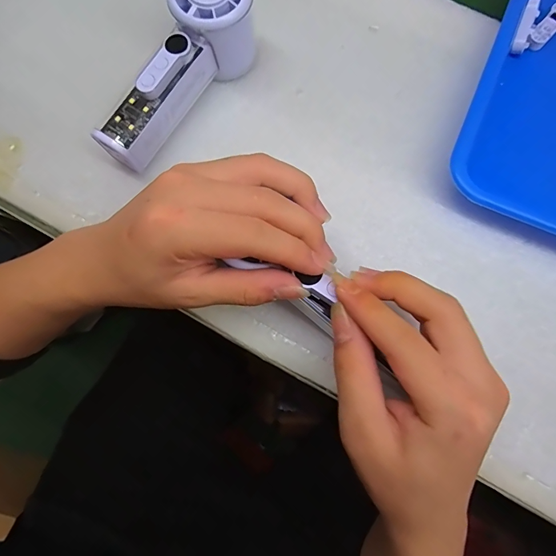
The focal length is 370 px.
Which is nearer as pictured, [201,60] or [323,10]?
[201,60]

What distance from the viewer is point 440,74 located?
0.299 metres

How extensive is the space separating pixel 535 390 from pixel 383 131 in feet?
0.720

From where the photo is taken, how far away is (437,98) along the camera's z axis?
11.65 inches

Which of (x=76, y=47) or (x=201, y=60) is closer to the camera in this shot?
(x=201, y=60)

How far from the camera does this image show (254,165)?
0.199 m

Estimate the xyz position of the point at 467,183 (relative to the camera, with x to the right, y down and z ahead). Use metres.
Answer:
(0.135, -0.068, 0.254)

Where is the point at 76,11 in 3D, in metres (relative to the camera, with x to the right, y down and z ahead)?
(-0.240, -0.319, 0.440)

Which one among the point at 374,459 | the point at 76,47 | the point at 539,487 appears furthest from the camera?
the point at 76,47

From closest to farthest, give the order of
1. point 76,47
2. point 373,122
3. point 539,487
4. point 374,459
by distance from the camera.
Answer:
point 374,459 → point 539,487 → point 373,122 → point 76,47

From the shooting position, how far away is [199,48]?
0.839 feet

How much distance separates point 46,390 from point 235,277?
0.988 meters

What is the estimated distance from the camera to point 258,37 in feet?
0.980

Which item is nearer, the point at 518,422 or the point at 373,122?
the point at 518,422

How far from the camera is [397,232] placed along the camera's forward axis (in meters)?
0.269

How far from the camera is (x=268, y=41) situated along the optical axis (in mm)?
301

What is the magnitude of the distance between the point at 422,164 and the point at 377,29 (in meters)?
0.131

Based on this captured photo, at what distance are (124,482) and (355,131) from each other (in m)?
0.435

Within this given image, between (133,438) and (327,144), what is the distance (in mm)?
388

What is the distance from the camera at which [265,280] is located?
196mm

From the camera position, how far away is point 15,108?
454 mm

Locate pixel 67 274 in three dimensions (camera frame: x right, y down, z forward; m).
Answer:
(-0.121, -0.003, 0.217)

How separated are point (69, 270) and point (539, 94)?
1.237 feet
